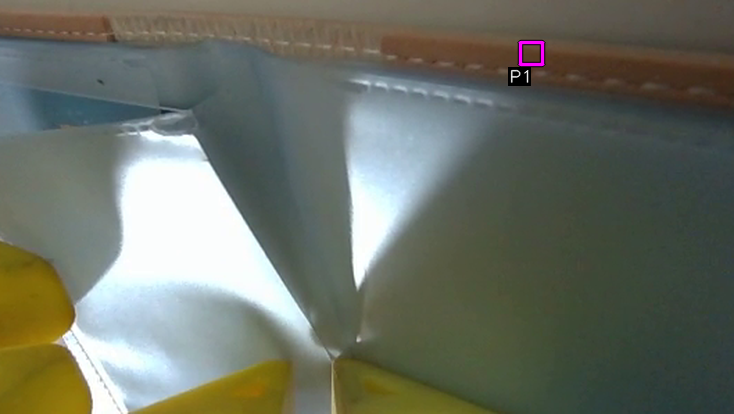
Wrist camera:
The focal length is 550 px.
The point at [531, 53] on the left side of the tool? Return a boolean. false
